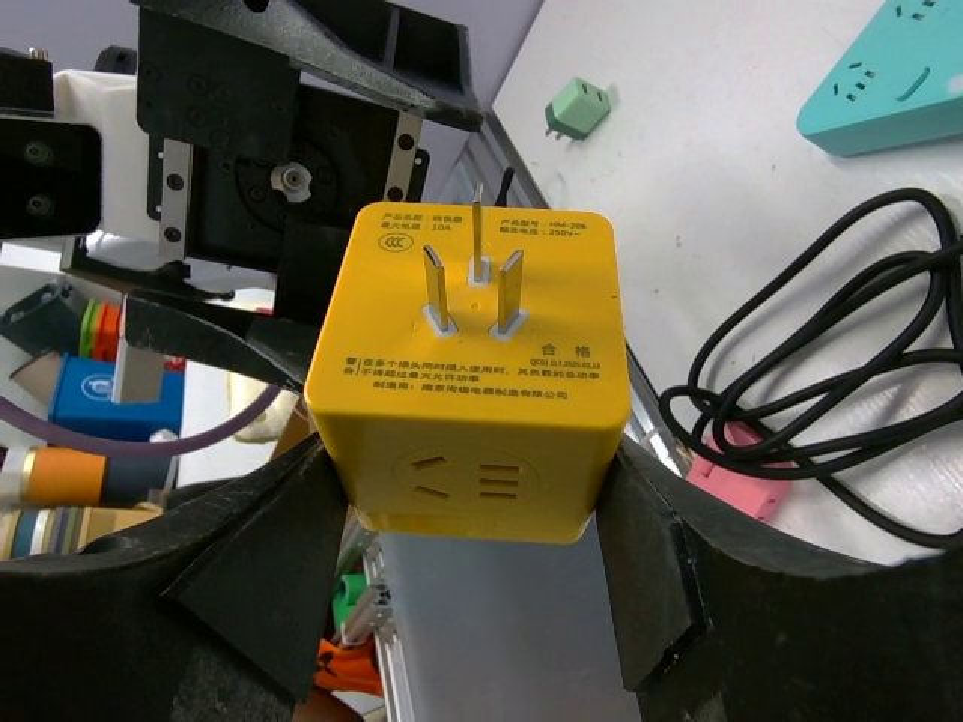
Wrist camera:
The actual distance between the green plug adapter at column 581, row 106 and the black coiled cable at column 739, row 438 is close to 32.9 cm.
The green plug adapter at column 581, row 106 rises 4.4 cm from the table.
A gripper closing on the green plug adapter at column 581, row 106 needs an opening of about 5.4 cm.
